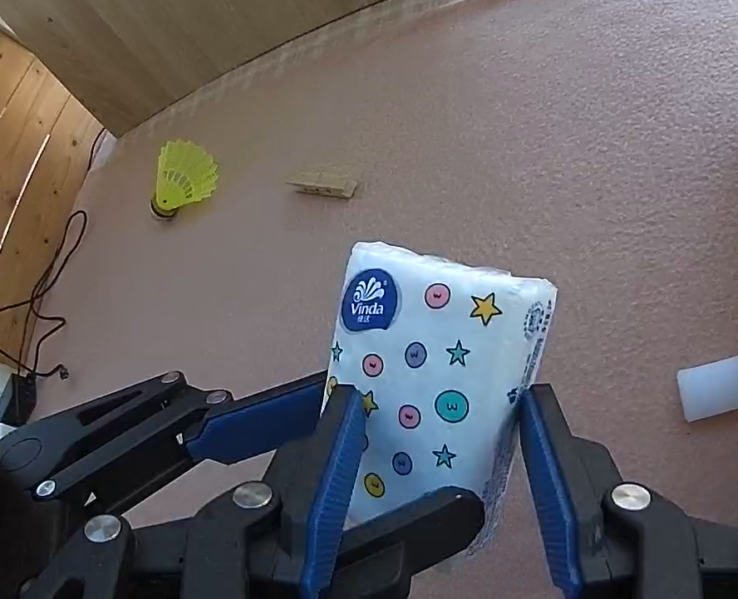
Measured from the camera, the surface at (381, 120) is 34 cm away.
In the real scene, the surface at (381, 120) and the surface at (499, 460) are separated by 28 cm, point to point.
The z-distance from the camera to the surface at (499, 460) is 11 cm.
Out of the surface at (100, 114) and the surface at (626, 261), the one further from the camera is the surface at (100, 114).
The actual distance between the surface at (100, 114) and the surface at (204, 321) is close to 47 cm.
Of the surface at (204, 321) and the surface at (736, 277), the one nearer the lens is the surface at (736, 277).
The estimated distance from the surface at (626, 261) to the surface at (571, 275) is 3 cm.
